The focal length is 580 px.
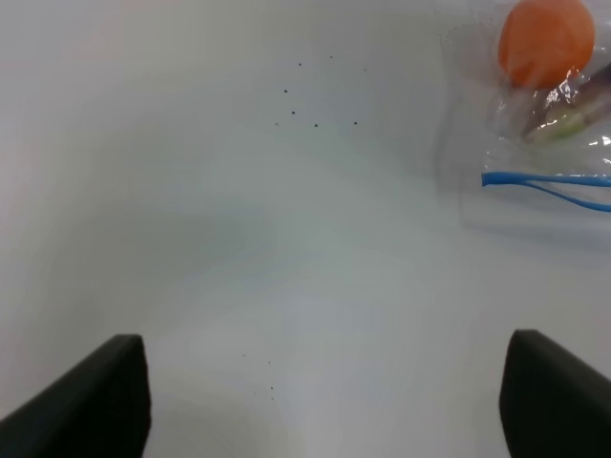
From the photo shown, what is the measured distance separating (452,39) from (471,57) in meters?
0.03

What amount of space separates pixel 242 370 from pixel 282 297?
0.197 feet

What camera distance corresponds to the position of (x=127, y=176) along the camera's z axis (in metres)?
0.47

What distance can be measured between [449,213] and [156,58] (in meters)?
0.30

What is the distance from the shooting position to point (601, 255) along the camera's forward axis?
0.43 metres

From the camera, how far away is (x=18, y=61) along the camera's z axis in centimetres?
54.0

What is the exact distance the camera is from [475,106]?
0.52 metres

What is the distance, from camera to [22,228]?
0.45 metres

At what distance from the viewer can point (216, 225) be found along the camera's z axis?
1.476 feet

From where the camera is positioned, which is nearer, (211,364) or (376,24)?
(211,364)

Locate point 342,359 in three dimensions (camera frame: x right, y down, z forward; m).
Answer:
(0.025, 0.088, 0.382)

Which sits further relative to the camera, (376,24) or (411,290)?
(376,24)

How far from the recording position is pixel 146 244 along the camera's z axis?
440 millimetres

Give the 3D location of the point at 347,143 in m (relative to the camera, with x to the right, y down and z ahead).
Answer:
(0.037, -0.070, 0.496)

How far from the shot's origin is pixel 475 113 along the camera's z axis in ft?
1.71

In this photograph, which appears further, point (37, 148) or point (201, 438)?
point (37, 148)

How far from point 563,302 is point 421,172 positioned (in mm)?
149

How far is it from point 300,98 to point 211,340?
236 mm

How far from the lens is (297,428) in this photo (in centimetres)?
35.5

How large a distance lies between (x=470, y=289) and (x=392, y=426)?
11.7cm

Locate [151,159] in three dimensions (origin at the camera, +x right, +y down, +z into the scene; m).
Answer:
(-0.127, -0.055, 0.482)
